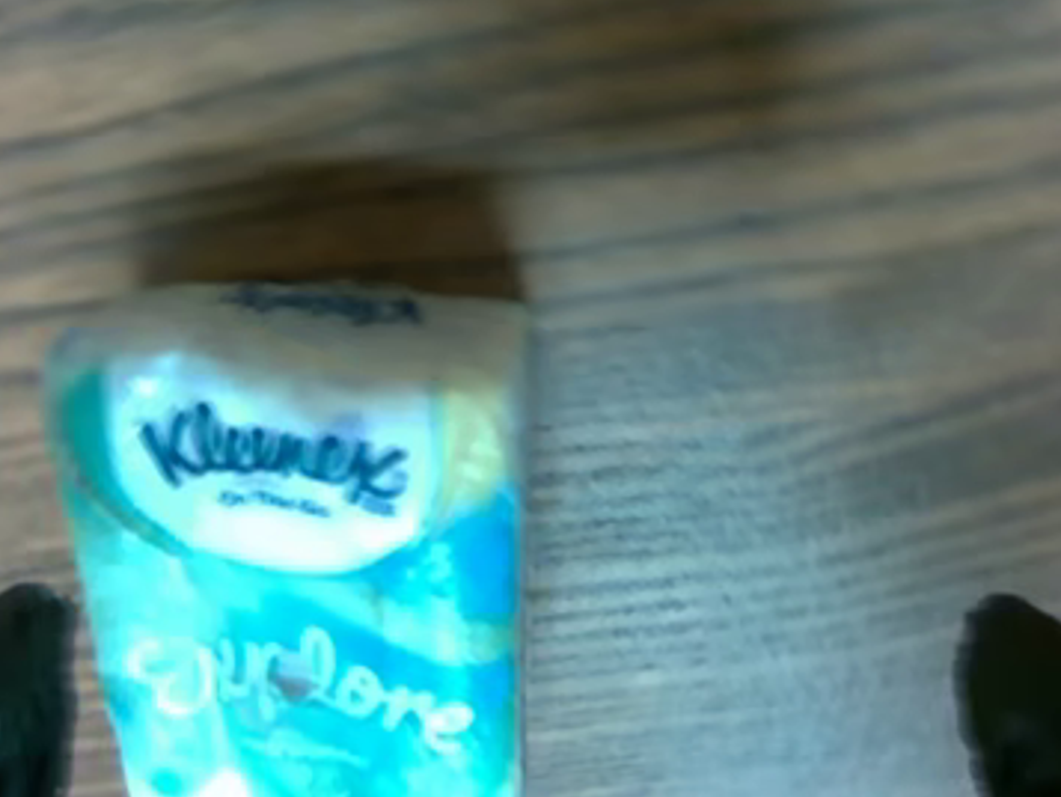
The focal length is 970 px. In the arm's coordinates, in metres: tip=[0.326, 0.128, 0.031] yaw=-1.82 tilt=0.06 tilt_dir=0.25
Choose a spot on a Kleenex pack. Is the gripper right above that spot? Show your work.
Kleenex pack: at (295, 590)
Spot straight below the gripper: (549, 439)
Offset right in the picture ~ -0.028 m
Offset up in the picture ~ -0.004 m
Picture right, in the arm's axes = (cos(yaw), sin(yaw)) = (cos(-1.82), sin(-1.82)) = (-0.247, -0.969)
Picture up, in the arm's axes = (-sin(yaw), cos(yaw)) = (0.969, -0.247)
Move = offset right * picture right + offset up * picture up = -0.028 * (-0.247, -0.969) + (-0.004) * (0.969, -0.247) = (0.003, 0.028) m
Target = tip + move = (0.326, 0.128) + (0.003, 0.028) = (0.329, 0.156) m
Length of the move = sqrt(0.003**2 + 0.028**2) = 0.028 m
Lined up (within 0.02 m)? 0.028 >= 0.02, so no
